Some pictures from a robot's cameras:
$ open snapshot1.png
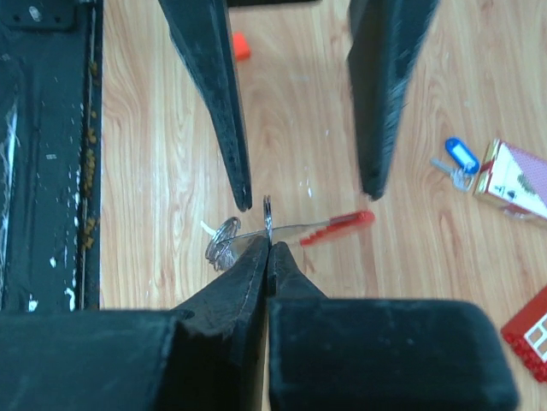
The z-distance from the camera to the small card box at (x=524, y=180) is 38.8 cm.
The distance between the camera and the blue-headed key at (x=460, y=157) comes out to 40.4 cm.
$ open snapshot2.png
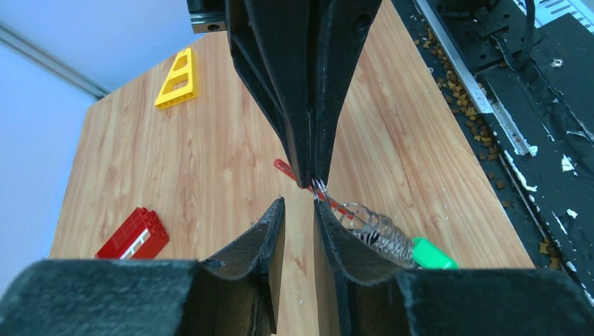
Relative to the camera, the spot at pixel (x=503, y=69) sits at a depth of 31.8 cm.
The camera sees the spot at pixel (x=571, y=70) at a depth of 28.4 cm.
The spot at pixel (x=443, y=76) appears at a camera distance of 36.6 cm.
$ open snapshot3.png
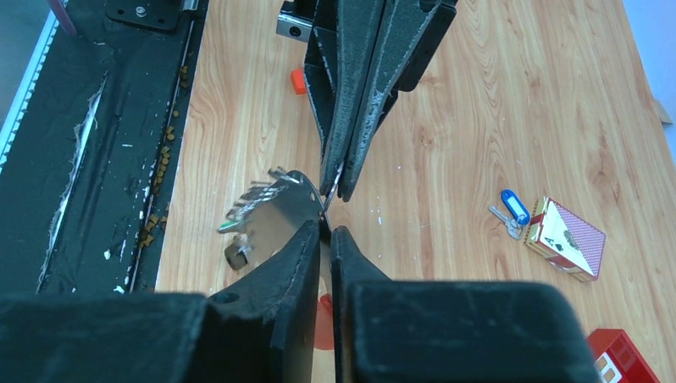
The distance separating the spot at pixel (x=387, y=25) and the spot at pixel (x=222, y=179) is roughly 27.3 cm.
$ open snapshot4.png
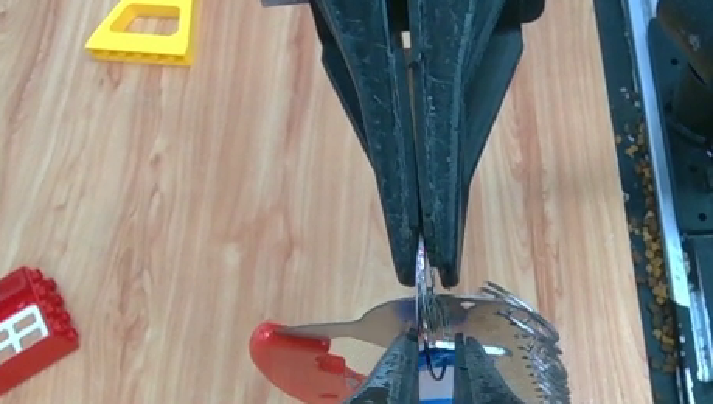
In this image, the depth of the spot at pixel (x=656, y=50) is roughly 53.1 cm.
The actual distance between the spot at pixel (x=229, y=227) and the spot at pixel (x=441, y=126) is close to 41.9 cm.
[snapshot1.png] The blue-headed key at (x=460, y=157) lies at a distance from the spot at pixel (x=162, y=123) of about 32.8 cm.
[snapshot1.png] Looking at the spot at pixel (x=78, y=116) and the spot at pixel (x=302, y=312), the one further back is the spot at pixel (x=78, y=116).
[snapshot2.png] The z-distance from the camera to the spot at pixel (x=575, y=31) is 29.7 cm.
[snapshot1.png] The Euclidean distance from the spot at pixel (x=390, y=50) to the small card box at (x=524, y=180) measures 37.9 cm.
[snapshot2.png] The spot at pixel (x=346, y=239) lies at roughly 9.5 cm from the camera.
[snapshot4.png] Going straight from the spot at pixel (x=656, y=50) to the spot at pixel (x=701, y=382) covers 27.3 cm.
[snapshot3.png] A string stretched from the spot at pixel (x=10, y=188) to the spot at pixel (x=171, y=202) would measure 12.8 cm.
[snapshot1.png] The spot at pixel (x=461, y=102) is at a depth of 42.2 cm.
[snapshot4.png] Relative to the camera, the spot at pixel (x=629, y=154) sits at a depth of 50.9 cm.
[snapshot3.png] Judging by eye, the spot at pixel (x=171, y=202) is 34.4 cm from the camera.
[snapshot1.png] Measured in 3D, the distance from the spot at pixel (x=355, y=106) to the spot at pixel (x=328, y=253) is 26.6 cm.
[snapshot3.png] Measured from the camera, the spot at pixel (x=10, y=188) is 30.9 cm away.
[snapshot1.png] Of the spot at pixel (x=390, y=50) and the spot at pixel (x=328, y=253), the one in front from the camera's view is the spot at pixel (x=390, y=50).
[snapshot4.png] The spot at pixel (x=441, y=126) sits 13.2 cm from the camera.
